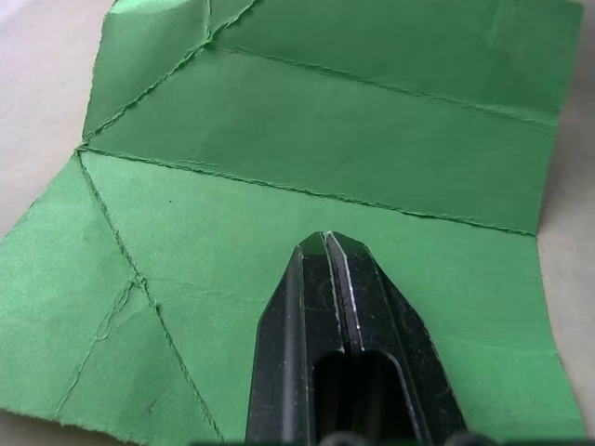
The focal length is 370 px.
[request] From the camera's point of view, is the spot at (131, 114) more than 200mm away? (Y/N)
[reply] N
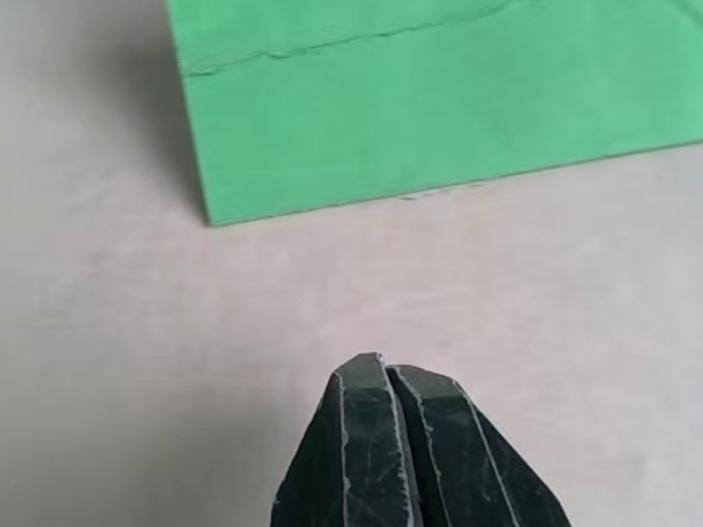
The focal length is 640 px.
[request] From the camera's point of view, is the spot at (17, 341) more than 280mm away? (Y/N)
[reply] N
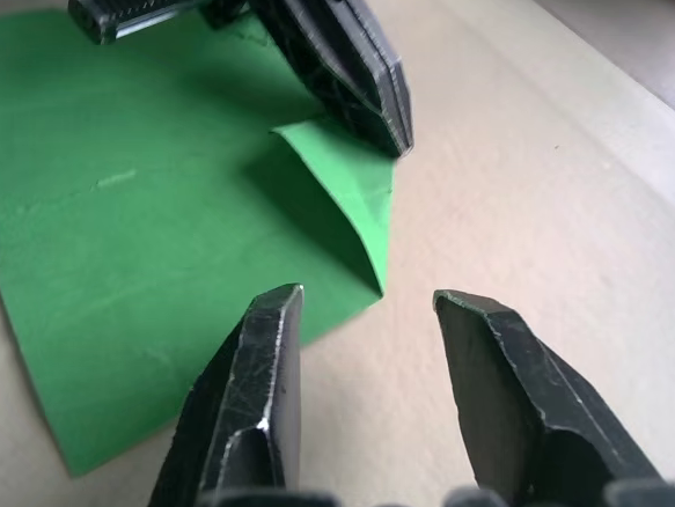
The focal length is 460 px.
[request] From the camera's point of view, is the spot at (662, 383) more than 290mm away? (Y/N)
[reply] N
